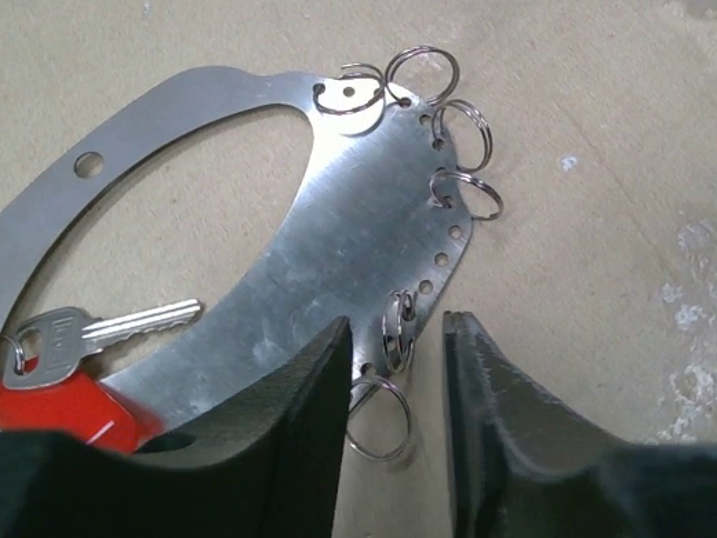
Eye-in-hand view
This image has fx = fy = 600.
| the silver key near (76, 335) forward offset from the gripper tips along the tool axis | 0.7 cm |
| side shift to align with the silver key near (76, 335) | left 9.4 cm |
| gap fingertips the red-tagged key near (72, 406) | 9.1 cm |
